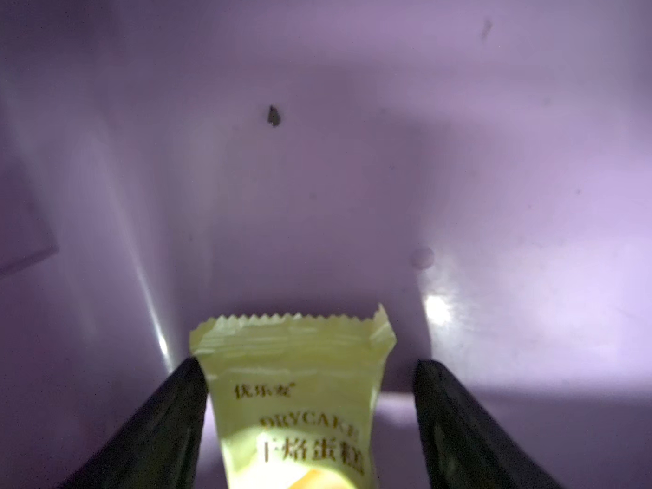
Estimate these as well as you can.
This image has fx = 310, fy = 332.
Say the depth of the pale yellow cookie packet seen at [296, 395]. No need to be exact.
8 centimeters
